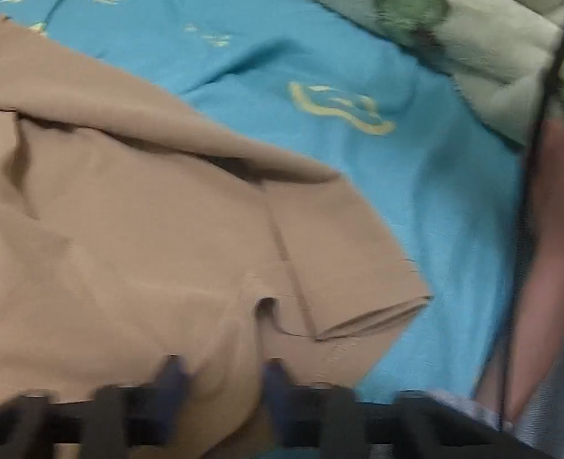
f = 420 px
Operator: Can you tell how far the point at column 517, row 307 is from the camera? (Unit: centimetres)
Robot: 18.5 cm
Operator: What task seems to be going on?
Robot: Folding a tan garment
Operator: How far does the tan shirt seen at column 43, row 225 lie from the point of view of this shot? (Unit: centimetres)
Robot: 17.9 cm
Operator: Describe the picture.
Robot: A tan garment lies on a blue sheet with yellow designs, with dark gripper fingers at the bottom edge and part of a person's arm at the right.
Operator: Depth estimate for the bed sheet seen at column 222, row 41, please. (Unit: centimetres)
Robot: 35.9 cm
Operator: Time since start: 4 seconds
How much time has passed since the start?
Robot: 4 seconds
Operator: In terms of depth, which comes first from the camera: the point at column 491, row 183 or the point at column 6, row 379?
Robot: The point at column 6, row 379
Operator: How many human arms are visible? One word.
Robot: One
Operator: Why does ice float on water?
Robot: Ice floats because it is less dense than liquid water.
